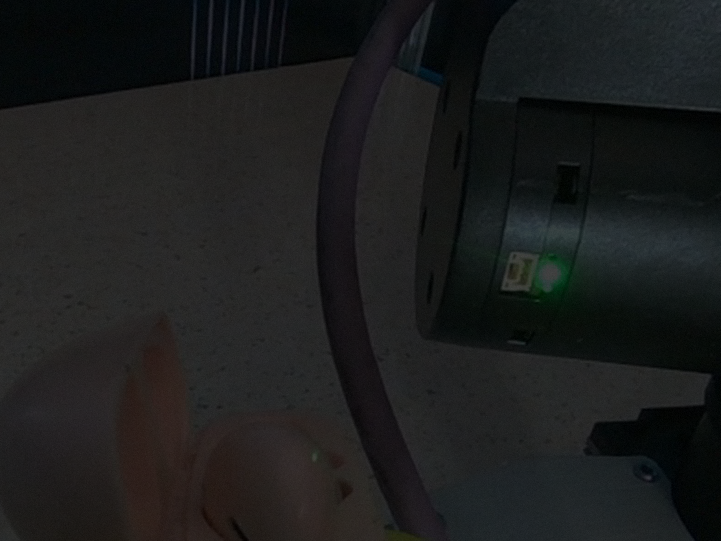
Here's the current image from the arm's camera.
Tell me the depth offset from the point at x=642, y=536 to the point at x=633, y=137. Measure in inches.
-2.1 in

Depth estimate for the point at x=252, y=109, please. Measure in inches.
24.9 in

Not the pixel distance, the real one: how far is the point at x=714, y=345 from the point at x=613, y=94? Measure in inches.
1.7 in

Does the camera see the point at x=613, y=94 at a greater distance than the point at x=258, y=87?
no

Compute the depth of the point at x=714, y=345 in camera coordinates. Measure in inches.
4.8 in

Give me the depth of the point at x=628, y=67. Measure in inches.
4.3 in

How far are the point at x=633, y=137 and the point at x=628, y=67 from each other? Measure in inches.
0.4 in

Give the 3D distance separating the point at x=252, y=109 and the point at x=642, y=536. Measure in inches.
20.9 in

